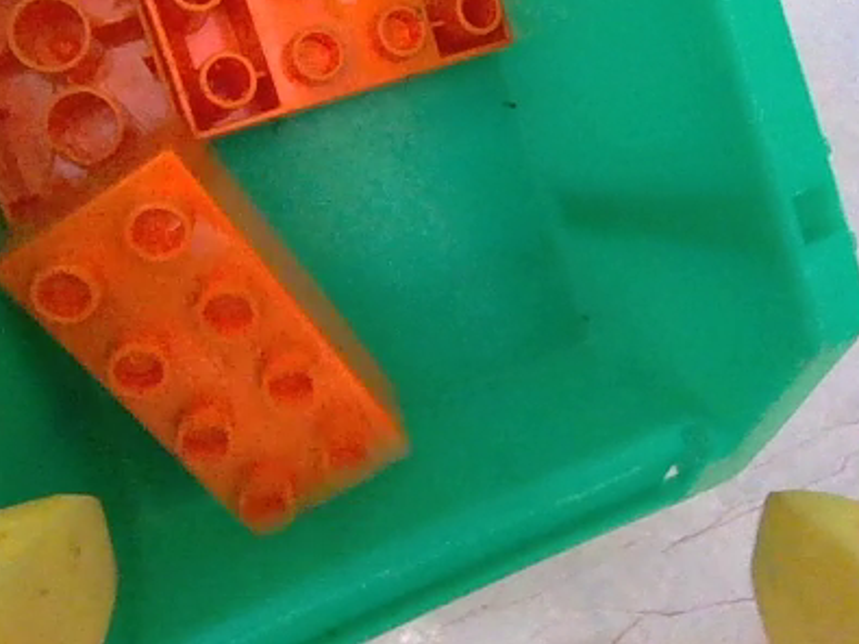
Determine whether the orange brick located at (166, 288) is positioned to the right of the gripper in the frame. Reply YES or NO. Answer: NO
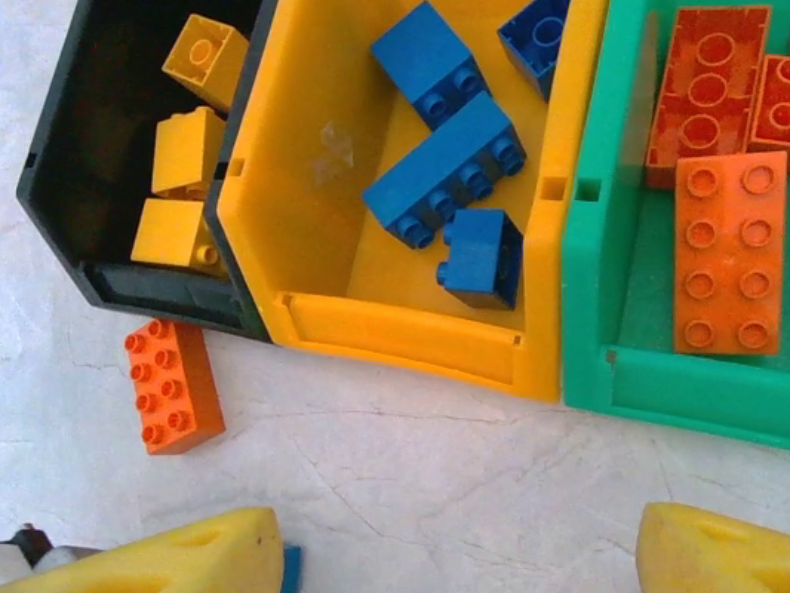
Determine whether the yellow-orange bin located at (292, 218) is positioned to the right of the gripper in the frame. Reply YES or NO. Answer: NO
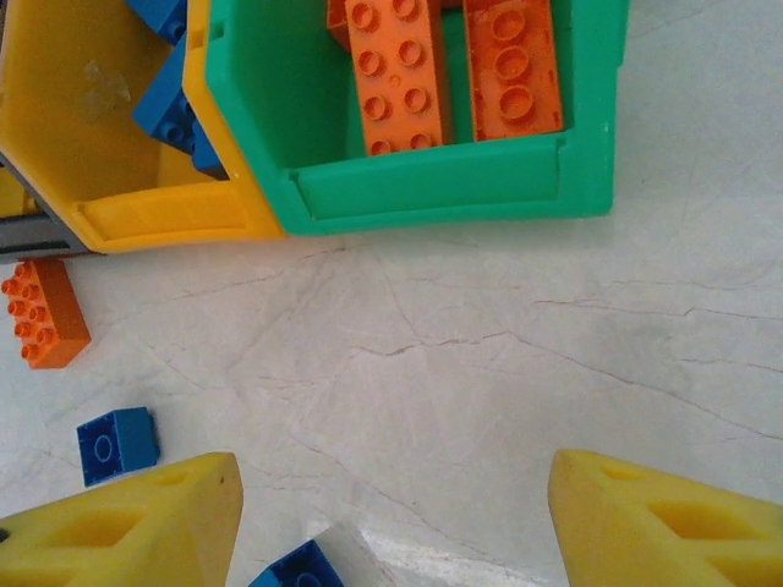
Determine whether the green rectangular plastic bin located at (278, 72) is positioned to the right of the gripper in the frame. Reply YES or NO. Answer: NO
